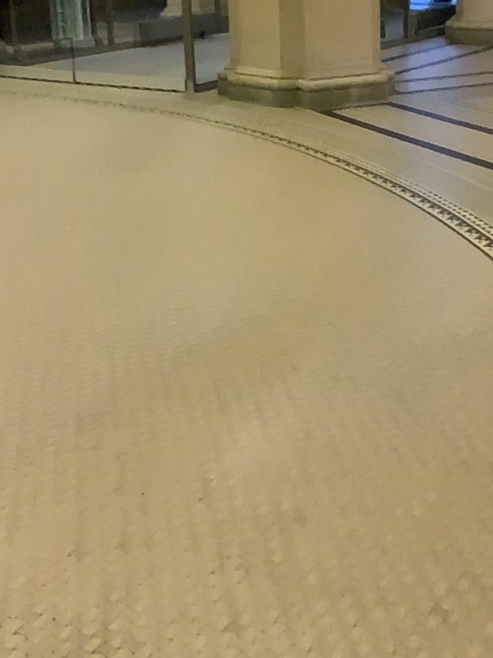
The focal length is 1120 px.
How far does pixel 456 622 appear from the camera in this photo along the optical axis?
2.50m

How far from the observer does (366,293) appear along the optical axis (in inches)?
177

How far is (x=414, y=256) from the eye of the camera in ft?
16.0

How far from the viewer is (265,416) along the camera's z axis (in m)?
3.52

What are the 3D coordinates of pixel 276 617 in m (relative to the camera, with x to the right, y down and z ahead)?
(0.07, 0.63, 2.57)

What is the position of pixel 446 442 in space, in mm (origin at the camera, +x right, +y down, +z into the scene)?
(581, 327, 3290)

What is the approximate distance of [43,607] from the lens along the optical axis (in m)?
2.64

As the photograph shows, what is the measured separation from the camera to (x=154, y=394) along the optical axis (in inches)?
146

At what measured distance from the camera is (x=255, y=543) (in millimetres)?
2849

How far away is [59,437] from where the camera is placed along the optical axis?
3.44 meters

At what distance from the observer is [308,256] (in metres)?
4.93
